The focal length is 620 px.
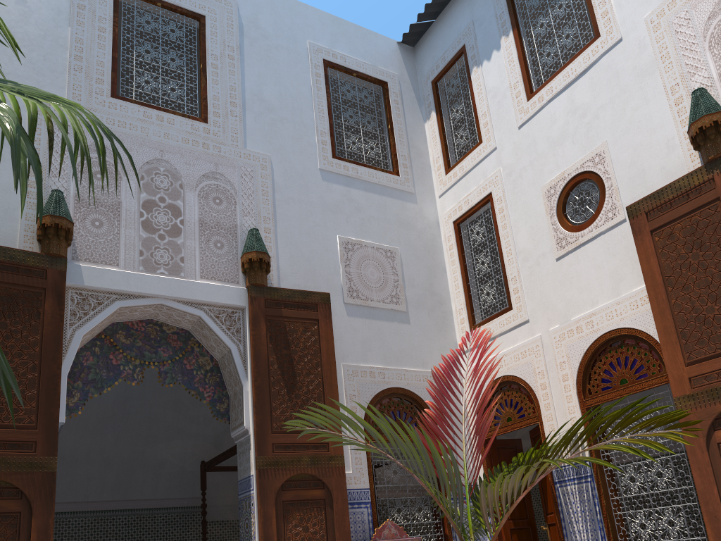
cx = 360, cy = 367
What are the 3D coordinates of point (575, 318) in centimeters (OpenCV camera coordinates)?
(137, -31, 393)

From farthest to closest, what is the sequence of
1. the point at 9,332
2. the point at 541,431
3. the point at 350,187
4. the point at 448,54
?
1. the point at 448,54
2. the point at 350,187
3. the point at 541,431
4. the point at 9,332

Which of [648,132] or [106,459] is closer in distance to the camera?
[648,132]

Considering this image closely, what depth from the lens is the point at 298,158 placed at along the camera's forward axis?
15.3 ft

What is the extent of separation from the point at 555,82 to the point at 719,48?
45.5 inches

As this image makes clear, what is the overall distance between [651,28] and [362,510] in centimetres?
339

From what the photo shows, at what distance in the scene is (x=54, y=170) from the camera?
145 inches

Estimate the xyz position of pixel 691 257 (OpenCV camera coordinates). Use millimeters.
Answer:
(1720, -574, 3202)

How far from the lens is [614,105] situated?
3.79 metres

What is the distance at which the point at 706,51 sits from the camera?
330 centimetres

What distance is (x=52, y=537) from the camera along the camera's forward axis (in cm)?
304

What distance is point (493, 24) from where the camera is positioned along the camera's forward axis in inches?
190

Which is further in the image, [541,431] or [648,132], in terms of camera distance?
[541,431]

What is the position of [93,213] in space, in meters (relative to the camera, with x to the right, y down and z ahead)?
(-1.61, -0.93, 3.72)

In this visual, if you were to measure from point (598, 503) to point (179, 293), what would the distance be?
285 cm

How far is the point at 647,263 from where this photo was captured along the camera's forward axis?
339 centimetres

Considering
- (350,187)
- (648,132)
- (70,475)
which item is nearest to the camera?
(648,132)

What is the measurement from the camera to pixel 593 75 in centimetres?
395

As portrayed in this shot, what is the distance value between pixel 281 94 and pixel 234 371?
7.57ft

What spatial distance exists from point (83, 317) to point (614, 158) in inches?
130

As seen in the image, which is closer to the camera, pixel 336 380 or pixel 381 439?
pixel 381 439

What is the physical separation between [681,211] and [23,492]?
3.65 m

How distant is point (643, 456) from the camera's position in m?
2.46
